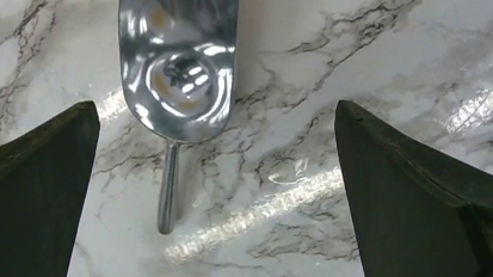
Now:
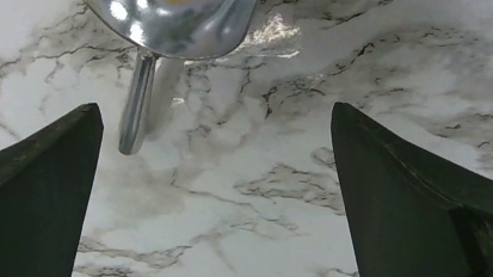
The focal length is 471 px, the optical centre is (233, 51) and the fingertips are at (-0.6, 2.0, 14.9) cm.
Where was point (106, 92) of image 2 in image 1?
[146, 191]
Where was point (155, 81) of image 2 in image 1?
[180, 171]
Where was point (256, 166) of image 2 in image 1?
[260, 229]
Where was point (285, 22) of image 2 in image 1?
[260, 113]
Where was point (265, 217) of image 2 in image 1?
[275, 276]
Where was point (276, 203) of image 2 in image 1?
[281, 260]
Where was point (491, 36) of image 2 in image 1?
[385, 98]
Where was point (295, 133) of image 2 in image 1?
[282, 194]
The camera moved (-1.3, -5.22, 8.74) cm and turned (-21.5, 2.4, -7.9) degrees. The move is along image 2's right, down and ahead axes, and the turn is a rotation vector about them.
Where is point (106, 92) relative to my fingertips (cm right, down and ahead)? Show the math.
Same point in image 1: (146, 191)
Lens distortion: small
With the camera's turn undone = (146, 191) rotated by (21.5, -2.4, 7.9) degrees = (123, -3)
Parallax in y = -3 - 92 = -95 px
Pixels from centre = -3 - 51 = -54 px
Depth = (focal length · move down - pixels from centre · move ahead) / parallax = (471 · (-5.22) - (-54) · 8.74) / (-95) = (-2458.62 - (-471.96)) / (-95) = -1986.66 / (-95) = 20.9 cm
Right of the camera = (x - centre x) · depth / focal length = (106 - 233) · 20.9 / 471 = -5.6 cm
Down from the camera = (y - centre y) · depth / focal length = (92 - 51) · 20.9 / 471 = 1.8 cm
From the fingertips = (right, down, depth) - fingertips = (-5.6, 1.8, 20.9) - (-0.6, 2.0, 14.9) = (-5.0, -0.2, 6.0) cm
Is that point where the fingertips would close? no
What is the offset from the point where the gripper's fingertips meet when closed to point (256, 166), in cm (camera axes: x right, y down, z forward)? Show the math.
Same point in image 1: (260, 229)
Lens distortion: small
With the camera's turn undone = (260, 229) rotated by (21.5, -2.4, 7.9) degrees = (228, 45)
Parallax in y = 45 - 166 = -121 px
Pixels from centre = 45 - 51 = -6 px
Depth = (focal length · move down - pixels from centre · move ahead) / parallax = (471 · (-5.22) - (-6) · 8.74) / (-121) = (-2458.62 - (-52.44)) / (-121) = -2406.18 / (-121) = 19.9 cm
Right of the camera = (x - centre x) · depth / focal length = (256 - 233) · 19.9 / 471 = 1.0 cm
Down from the camera = (y - centre y) · depth / focal length = (166 - 51) · 19.9 / 471 = 4.9 cm
From the fingertips = (right, down, depth) - fingertips = (1.0, 4.9, 19.9) - (-0.6, 2.0, 14.9) = (1.6, 2.9, 5.0) cm
Is that point where the fingertips would close? no
